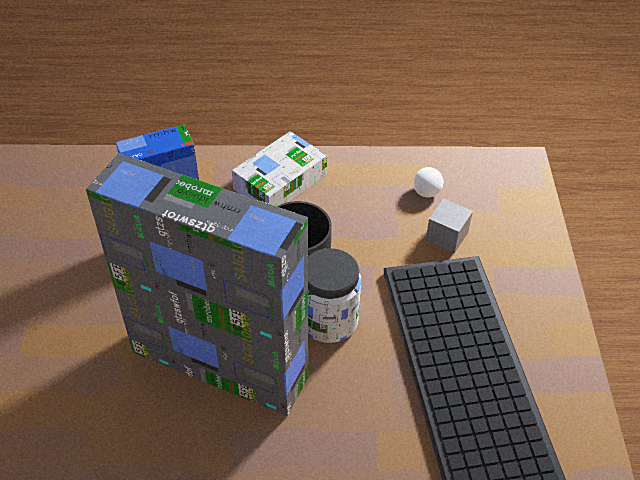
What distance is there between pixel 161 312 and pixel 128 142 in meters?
0.23

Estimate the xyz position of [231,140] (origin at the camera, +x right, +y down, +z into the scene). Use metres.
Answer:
(-0.232, -0.261, 2.162)

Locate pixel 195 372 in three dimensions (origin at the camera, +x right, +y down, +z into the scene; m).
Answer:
(-0.147, 0.156, 0.973)

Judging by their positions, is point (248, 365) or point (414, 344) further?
point (414, 344)

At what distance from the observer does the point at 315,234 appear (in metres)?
1.09

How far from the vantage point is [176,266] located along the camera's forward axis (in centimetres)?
82.4

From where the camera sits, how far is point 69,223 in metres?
1.15

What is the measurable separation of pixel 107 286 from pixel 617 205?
138.6 centimetres

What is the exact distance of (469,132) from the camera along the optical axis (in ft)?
7.19

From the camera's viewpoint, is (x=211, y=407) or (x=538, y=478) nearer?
(x=538, y=478)

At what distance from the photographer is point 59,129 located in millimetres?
2184

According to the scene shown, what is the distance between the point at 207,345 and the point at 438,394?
0.897 feet

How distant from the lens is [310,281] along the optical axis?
95.2 cm

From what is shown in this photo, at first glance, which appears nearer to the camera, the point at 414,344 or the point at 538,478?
the point at 538,478

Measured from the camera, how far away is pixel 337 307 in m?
0.96

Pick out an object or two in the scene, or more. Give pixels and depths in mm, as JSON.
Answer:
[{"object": "ball", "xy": [428, 182], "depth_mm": 1157}, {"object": "jar", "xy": [332, 295], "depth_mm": 947}]

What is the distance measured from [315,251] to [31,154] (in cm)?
52.0

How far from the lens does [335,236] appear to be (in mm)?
1137
